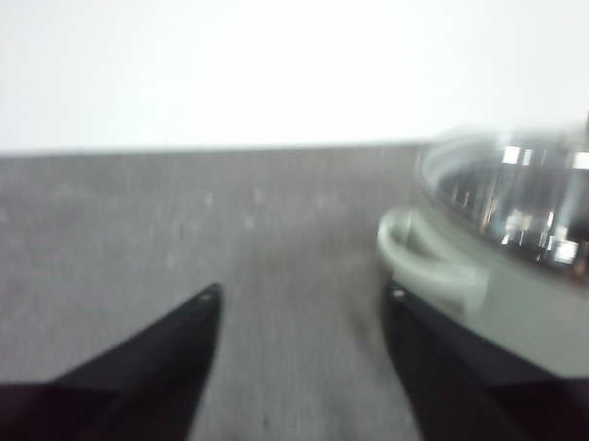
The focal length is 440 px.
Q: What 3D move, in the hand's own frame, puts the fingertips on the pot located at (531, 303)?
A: 11 centimeters right, 5 centimeters down, 7 centimeters forward
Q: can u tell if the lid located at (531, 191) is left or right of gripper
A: right
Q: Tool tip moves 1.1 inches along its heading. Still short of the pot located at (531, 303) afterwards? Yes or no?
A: yes
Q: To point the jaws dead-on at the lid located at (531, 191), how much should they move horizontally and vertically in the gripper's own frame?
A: 20 centimeters right, 5 centimeters down
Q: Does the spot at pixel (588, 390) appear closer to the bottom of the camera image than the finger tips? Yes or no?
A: yes
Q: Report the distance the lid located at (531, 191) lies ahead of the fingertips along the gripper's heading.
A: approximately 25 centimeters
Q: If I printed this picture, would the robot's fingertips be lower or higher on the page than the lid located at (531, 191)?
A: lower
